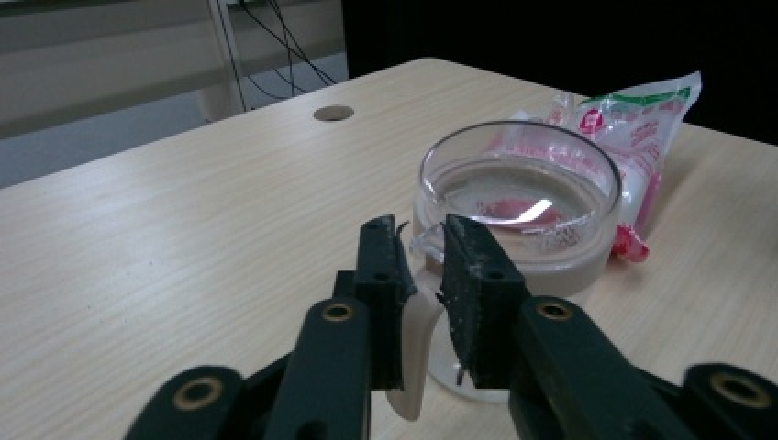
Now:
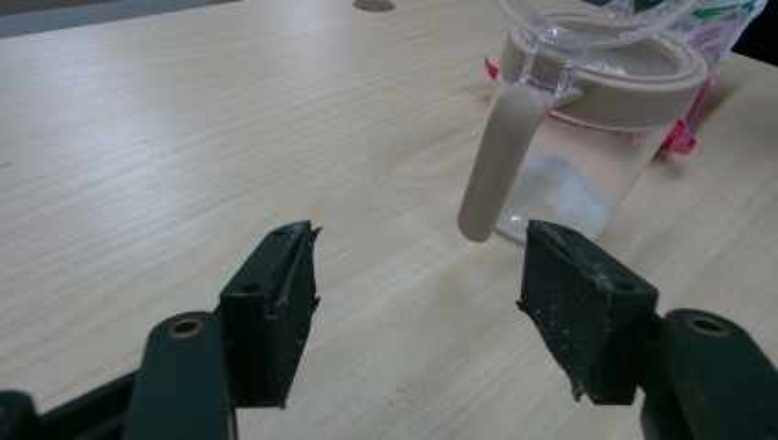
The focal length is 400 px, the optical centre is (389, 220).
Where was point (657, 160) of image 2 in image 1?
[614, 267]
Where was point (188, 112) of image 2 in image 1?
[135, 265]
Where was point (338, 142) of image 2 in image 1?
[283, 284]
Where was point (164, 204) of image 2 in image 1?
[92, 387]
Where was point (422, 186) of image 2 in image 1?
hidden
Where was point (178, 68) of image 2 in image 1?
[134, 212]
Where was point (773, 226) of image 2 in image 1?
[745, 339]
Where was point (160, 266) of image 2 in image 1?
out of view
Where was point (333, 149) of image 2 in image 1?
[277, 294]
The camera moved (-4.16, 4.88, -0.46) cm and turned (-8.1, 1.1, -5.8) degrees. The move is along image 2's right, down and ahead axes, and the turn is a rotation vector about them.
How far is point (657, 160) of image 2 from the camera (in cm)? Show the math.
Same point in image 1: (614, 267)
Lens distortion: small
Corrected for the turn = (614, 267) rotated by (8.1, -1.1, 5.8) degrees = (599, 232)
Disparity in y = 232 - 160 = 72 px
Pixels from centre = 232 - 220 = 12 px
Depth = (focal length * move down - pixels from centre * move ahead) / disparity = (400 * 4.88 - 12 * (-0.46)) / 72 = (1952 - (-5.52)) / 72 = 1957.52 / 72 = 27.2 cm
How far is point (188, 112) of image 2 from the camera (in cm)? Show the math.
Same point in image 1: (135, 265)
Lens distortion: small
Corrected for the turn = (135, 265) rotated by (8.1, -1.1, 5.8) degrees = (124, 182)
Disparity in y = 182 - 112 = 70 px
Pixels from centre = 182 - 220 = -38 px
Depth = (focal length * move down - pixels from centre * move ahead) / disparity = (400 * 4.88 - (-38) * (-0.46)) / 70 = (1952 - 17.48) / 70 = 1934.52 / 70 = 27.6 cm
